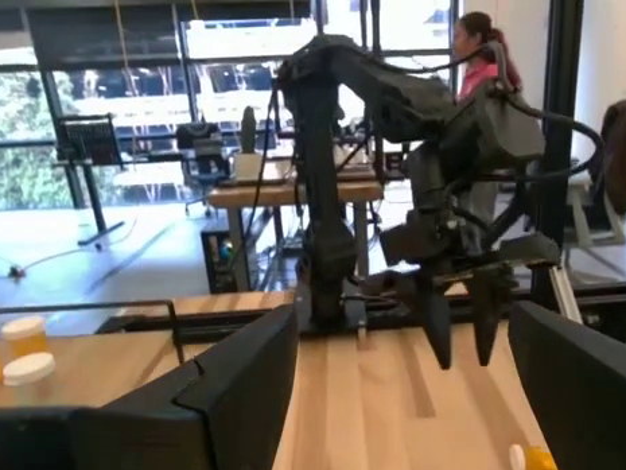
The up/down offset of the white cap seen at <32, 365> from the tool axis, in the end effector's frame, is 0.115 meters down.
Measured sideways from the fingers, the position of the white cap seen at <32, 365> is 0.227 meters left.
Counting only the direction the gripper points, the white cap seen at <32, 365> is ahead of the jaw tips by 0.142 meters.
